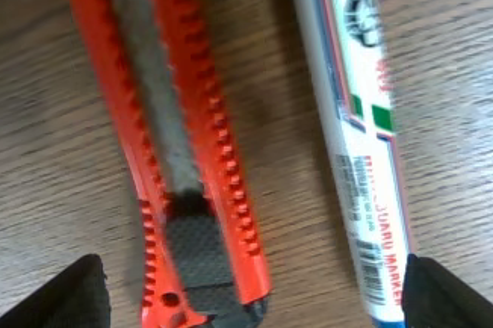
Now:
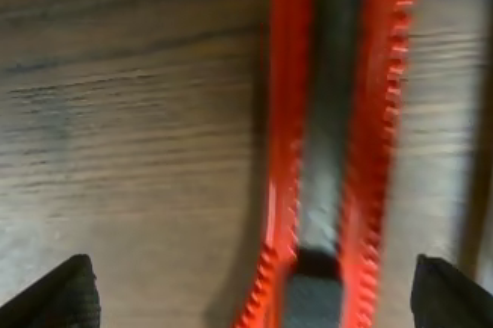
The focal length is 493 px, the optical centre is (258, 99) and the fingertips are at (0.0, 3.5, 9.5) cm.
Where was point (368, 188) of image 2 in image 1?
[206, 123]
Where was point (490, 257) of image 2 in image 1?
[335, 160]
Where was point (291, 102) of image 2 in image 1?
[107, 58]
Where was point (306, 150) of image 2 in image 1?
[142, 100]
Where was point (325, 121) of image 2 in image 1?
[150, 69]
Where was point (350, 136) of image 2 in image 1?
[172, 78]
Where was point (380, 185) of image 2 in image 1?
[213, 118]
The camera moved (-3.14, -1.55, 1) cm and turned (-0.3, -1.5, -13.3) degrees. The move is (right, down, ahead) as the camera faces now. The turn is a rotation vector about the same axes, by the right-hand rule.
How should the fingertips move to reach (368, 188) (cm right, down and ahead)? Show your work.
In image 1: (206, 123)
Lens distortion: small
With the camera's turn undone = (206, 123) rotated by (0.3, 1.5, 13.3) degrees = (215, 109)
Disparity in x = 215 - 368 = -153 px
Pixels from centre = 215 - 258 = -43 px
Depth = (focal length · move right - pixels from centre · move ahead) / disparity = (493 · (-3.14) - (-43) · 1) / (-153) = (-1548.02 - (-43)) / (-153) = -1505.02 / (-153) = 9.8 cm
Right of the camera = (x - centre x) · depth / focal length = (368 - 258) · 9.8 / 493 = 2.2 cm
Down from the camera = (y - centre y) · depth / focal length = (188 - 99) · 9.8 / 493 = 1.8 cm
Offset = (right, down, depth) - fingertips = (2.2, 1.8, 9.8) - (0.0, 3.5, 9.5) = (2.2, -1.7, 0.3) cm
Between the fingers? maybe
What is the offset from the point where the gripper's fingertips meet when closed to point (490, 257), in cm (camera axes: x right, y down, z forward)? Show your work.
In image 1: (335, 160)
Lens distortion: small
With the camera's turn undone = (335, 160) rotated by (0.3, 1.5, 13.3) degrees = (332, 175)
Disparity in x = 332 - 490 = -158 px
Pixels from centre = 332 - 258 = 74 px
Depth = (focal length · move right - pixels from centre · move ahead) / disparity = (493 · (-3.14) - 74 · 1) / (-158) = (-1548.02 - 74) / (-158) = -1622.02 / (-158) = 10.3 cm
Right of the camera = (x - centre x) · depth / focal length = (490 - 258) · 10.3 / 493 = 4.8 cm
Down from the camera = (y - centre y) · depth / focal length = (257 - 99) · 10.3 / 493 = 3.3 cm
Offset = (right, down, depth) - fingertips = (4.8, 3.3, 10.3) - (0.0, 3.5, 9.5) = (4.8, -0.2, 0.8) cm
Between the fingers? maybe
